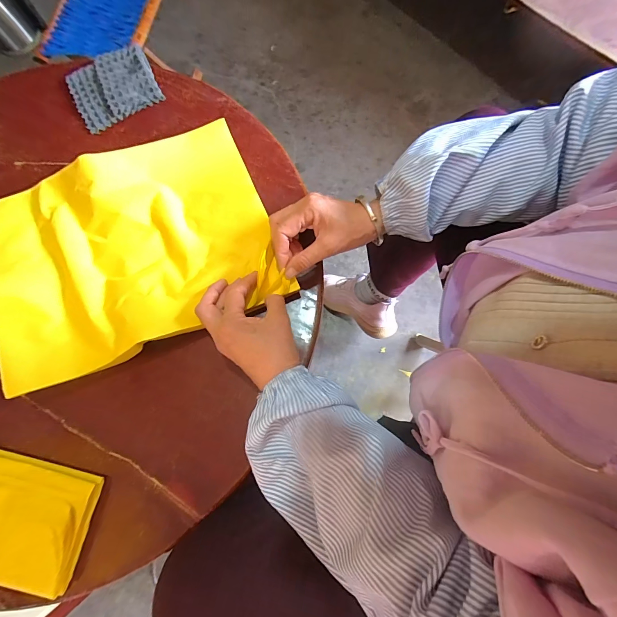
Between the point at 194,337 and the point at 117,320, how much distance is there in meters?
0.088

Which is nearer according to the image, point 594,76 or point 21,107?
point 594,76

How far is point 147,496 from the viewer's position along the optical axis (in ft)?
1.150

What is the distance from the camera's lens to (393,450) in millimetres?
274

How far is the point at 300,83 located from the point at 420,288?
0.878 metres

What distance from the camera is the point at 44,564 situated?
1.024 ft

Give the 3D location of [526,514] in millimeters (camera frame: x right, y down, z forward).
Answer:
(100, 95, 143)

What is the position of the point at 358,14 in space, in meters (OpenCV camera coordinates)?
(0.203, -1.200, 1.272)

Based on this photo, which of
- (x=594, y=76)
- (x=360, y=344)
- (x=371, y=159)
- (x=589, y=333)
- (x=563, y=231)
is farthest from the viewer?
(x=371, y=159)

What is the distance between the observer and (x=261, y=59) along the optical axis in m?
1.188

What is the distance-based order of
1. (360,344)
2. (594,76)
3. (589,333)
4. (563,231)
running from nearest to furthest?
(589,333) < (563,231) < (594,76) < (360,344)

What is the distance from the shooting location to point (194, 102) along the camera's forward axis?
499mm

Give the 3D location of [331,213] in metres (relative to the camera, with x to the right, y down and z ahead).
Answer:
(0.026, -0.107, 0.350)

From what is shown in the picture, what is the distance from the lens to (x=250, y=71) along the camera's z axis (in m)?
1.190

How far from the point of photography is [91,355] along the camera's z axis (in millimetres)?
357

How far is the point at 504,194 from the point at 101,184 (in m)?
0.478

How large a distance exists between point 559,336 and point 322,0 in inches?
66.38

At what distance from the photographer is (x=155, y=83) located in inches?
19.37

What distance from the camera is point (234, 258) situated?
39.8 cm

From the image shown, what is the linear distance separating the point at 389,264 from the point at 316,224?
0.321m

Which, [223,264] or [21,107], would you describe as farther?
[21,107]

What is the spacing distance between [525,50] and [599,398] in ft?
5.246
